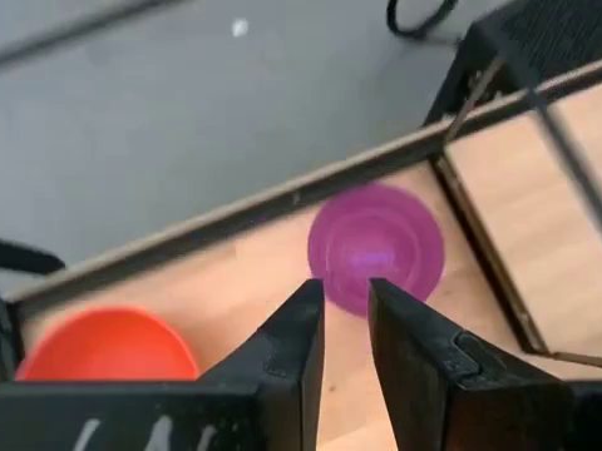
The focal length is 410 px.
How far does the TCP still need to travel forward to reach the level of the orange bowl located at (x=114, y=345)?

Estimated 18.4 centimeters.

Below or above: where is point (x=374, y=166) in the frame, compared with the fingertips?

Point (x=374, y=166) appears above the fingertips in the frame.

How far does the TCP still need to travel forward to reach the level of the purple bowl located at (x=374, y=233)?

Estimated 26.6 centimeters.

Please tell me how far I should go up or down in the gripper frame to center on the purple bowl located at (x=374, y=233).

It's 8.0 centimeters down.

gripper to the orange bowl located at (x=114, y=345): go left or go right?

Easy: left.

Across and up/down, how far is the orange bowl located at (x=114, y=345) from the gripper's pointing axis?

You'd move 17.2 centimeters left and 14.8 centimeters down.

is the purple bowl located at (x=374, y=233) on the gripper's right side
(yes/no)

yes

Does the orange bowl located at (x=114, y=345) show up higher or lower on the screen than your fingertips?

In the image, the orange bowl located at (x=114, y=345) appears lower than the fingertips.

